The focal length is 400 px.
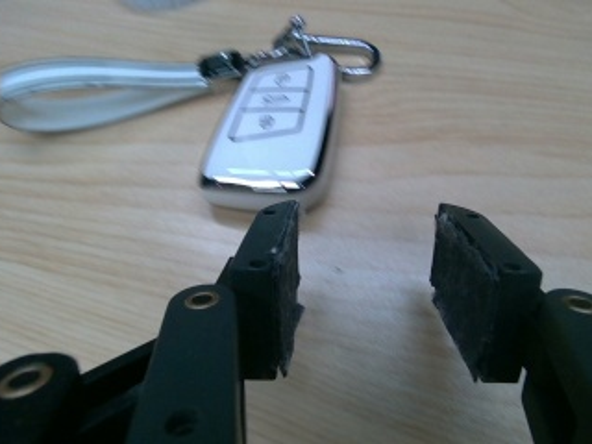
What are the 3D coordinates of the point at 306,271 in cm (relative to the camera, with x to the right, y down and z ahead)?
(0.3, 1.5, 12.4)

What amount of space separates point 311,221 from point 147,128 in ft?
0.258

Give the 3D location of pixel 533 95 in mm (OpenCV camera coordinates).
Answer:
(94, -50, 150)

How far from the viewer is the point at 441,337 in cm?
10.9

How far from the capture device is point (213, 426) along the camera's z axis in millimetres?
46

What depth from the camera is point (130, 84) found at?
0.156 meters

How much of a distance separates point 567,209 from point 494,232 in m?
0.066

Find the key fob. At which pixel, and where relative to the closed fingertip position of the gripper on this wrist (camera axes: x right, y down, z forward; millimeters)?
(272, 134), offset (-27, -35, 22)

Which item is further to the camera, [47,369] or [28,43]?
[28,43]

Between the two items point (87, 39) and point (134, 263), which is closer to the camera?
point (134, 263)

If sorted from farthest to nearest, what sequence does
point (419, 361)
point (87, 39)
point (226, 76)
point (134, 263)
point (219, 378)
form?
point (87, 39), point (226, 76), point (134, 263), point (419, 361), point (219, 378)

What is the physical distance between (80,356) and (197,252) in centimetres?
4.3

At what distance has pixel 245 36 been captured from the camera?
188 mm

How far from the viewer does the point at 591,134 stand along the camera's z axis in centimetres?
13.8

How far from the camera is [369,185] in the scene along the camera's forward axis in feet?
0.450

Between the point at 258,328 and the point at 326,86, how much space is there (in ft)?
0.322

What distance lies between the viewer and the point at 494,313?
6.8cm

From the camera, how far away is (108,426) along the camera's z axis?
0.197 feet
